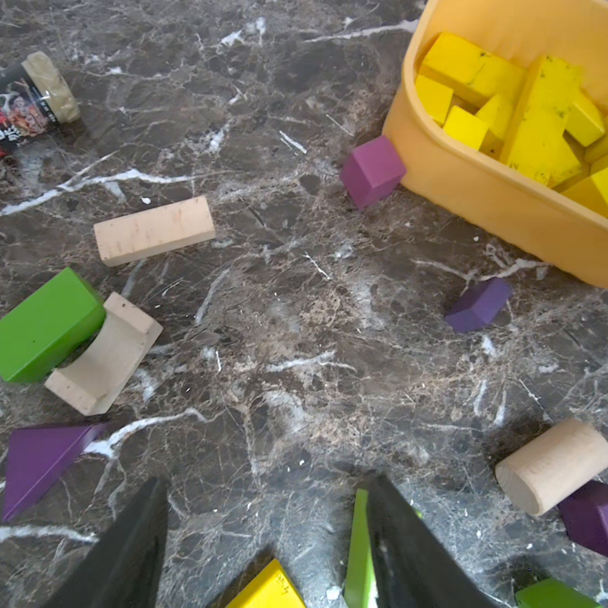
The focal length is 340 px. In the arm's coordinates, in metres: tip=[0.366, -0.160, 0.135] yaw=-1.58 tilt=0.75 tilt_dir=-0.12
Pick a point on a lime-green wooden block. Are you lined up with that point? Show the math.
Lime-green wooden block: pixel (59, 317)
Spot straight below the gripper: (247, 444)
Offset right in the picture ≈ -0.107 m
Offset up in the picture ≈ 0.067 m
Picture right, in the arm's axes = (cos(yaw), sin(yaw)) = (cos(-1.58), sin(-1.58)) = (-0.009, -1.000)
Picture up, in the arm's axes = (-sin(yaw), cos(yaw)) = (1.000, -0.009)
Move = offset right × picture right + offset up × picture up = -0.107 × (-0.009, -1.000) + 0.067 × (1.000, -0.009) = (0.068, 0.106) m
Goal = tip + move = (0.366, -0.160) + (0.068, 0.106) = (0.434, -0.054) m
Distance to move = √(0.068² + 0.106²) = 0.126 m
Lined up (within 0.02 m)? 0.126 ≥ 0.02, so no
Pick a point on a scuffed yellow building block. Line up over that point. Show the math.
Scuffed yellow building block: pixel (606, 193)
Spot straight below the gripper: (247, 444)
Offset right in the picture ≈ 0.252 m
Offset up in the picture ≈ 0.156 m
Picture right, in the arm's axes = (cos(yaw), sin(yaw)) = (cos(-1.58), sin(-1.58)) = (-0.009, -1.000)
Picture up, in the arm's axes = (-sin(yaw), cos(yaw)) = (1.000, -0.009)
Move = offset right × picture right + offset up × picture up = 0.252 × (-0.009, -1.000) + 0.156 × (1.000, -0.009) = (0.154, -0.253) m
Goal = tip + move = (0.366, -0.160) + (0.154, -0.253) = (0.520, -0.413) m
Distance to move = √(0.154² + (-0.253)²) = 0.296 m
Lined up before the move (within 0.02 m)? 0.296 ≥ 0.02, so no
